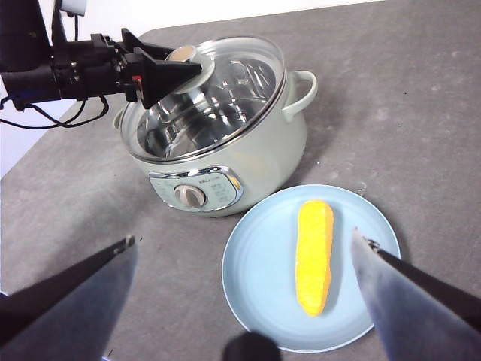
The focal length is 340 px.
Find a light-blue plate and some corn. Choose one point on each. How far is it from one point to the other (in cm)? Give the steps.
Light-blue plate: at (259, 253), depth: about 42.5 cm
Corn: at (316, 216), depth: about 38.8 cm
Difference in the image plane: about 8.2 cm
Depth difference = 42.5 - 38.8 = 3.7 cm
Distance = sqrt(difference in the image plane^2 + depth difference^2) = sqrt(8.2^2 + 3.7^2) = 9.0 cm
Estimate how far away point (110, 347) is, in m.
0.417
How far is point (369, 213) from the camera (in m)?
0.396
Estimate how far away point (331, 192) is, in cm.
42.8
